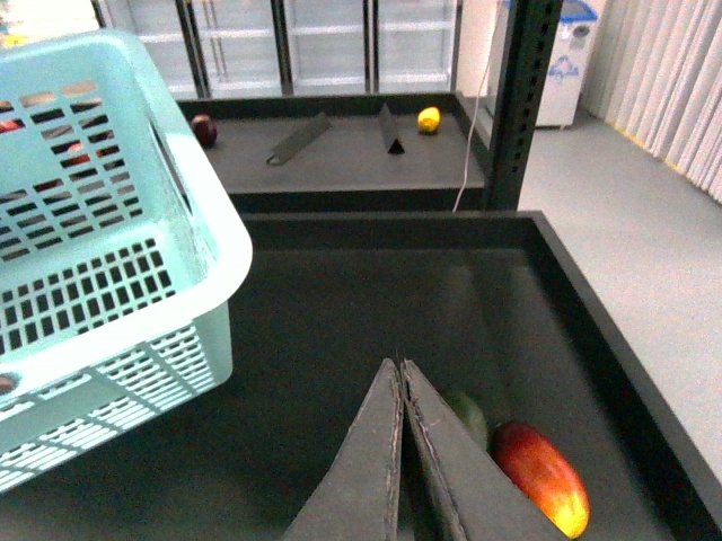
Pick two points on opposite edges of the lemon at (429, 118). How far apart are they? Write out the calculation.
Physical size ≈ 8.9 cm
Edges: (429, 106), (429, 134)
Apparent size = 134 - 106 = 28 px
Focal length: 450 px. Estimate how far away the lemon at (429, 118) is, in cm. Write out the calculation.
Distance from the camera = focal length · physical size / apparent size = 450 · 8.9 / 28 = 143.0 cm
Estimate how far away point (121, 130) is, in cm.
40.1
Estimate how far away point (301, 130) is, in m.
1.353
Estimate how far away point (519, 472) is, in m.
0.452
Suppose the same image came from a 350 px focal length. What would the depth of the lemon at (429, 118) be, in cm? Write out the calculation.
Distance from the camera = focal length · physical size / apparent size = 350 · 8.9 / 28 = 111.2 cm
